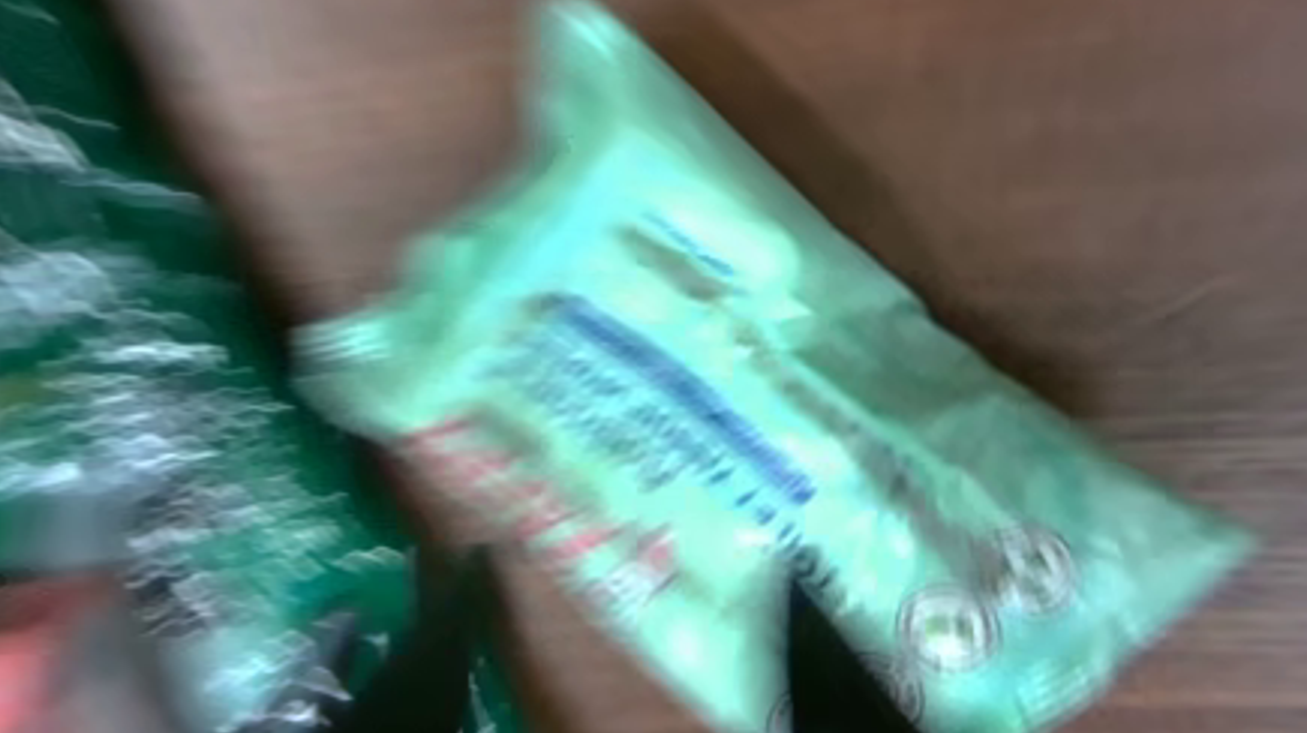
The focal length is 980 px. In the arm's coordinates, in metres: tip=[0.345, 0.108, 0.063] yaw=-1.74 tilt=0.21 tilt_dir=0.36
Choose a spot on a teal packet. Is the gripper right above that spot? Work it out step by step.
Teal packet: pixel (647, 364)
Where the gripper would land: (661, 409)
Error right in the image ≈ -0.002 m
Error up in the image ≈ 0.006 m
Image right, in the arm's axes = (cos(yaw), sin(yaw)) = (cos(-1.74), sin(-1.74)) = (-0.168, -0.986)
Image up, in the arm's axes = (-sin(yaw), cos(yaw)) = (0.986, -0.168)
Move = error right × image right + error up × image up = -0.002 × (-0.168, -0.986) + 0.006 × (0.986, -0.168) = (0.006, 0.001) m
Goal = tip + move = (0.345, 0.108) + (0.006, 0.001) = (0.351, 0.109) m
Length of the move = √(0.006² + 0.001²) = 0.006 m
Lined up (within 0.02 m)? 0.006 < 0.02, so yes
